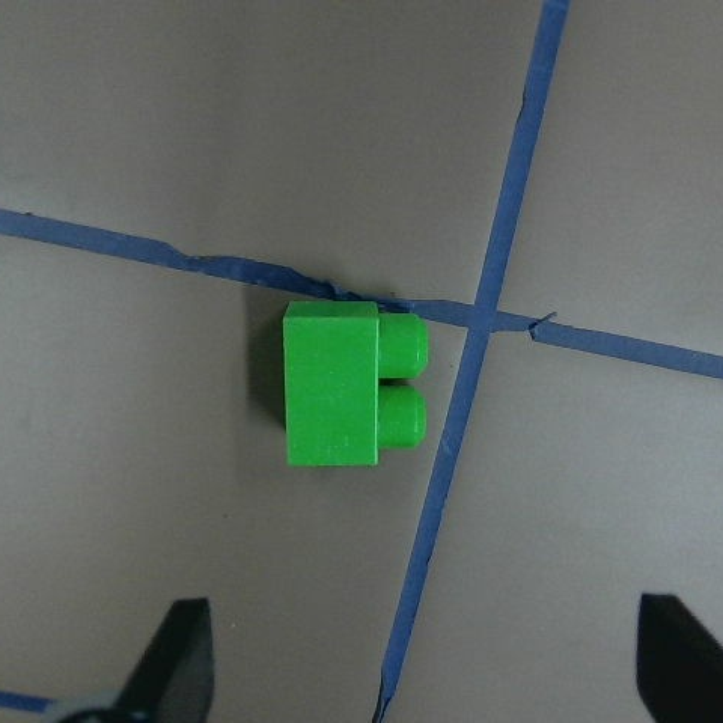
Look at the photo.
For the fingertips to be even with the green block, the arm must advance eleven centimetres.
Laterally, the green block lies away from the gripper tips by two centimetres left.
